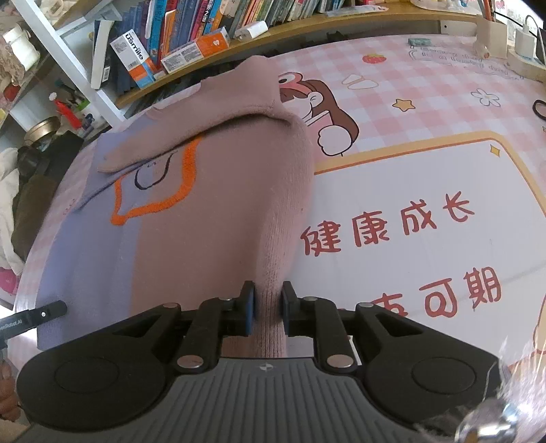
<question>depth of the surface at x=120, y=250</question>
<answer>Measured from the camera, the surface at x=120, y=250 is 22.5 centimetres away.</answer>
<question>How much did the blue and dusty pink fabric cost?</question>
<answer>Can't tell from the photo</answer>
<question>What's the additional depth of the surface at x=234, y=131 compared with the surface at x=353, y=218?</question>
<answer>Depth-wise, the surface at x=234, y=131 exceeds the surface at x=353, y=218 by 9.1 centimetres.</answer>
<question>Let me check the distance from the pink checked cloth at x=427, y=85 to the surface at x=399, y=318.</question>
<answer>The distance from the pink checked cloth at x=427, y=85 to the surface at x=399, y=318 is 29.6 centimetres.</answer>
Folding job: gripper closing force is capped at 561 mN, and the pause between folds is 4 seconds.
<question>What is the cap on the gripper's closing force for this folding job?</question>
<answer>The closing force is capped at 561 mN.</answer>
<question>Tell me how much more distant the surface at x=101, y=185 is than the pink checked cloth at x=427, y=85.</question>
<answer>The extra depth of the surface at x=101, y=185 over the pink checked cloth at x=427, y=85 is 9.4 centimetres.</answer>
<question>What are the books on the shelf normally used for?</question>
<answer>Books are normally used for reading.</answer>
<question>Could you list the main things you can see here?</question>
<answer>Folded fabric, printed checked cloth, books, wooden shelf, black gripper</answer>
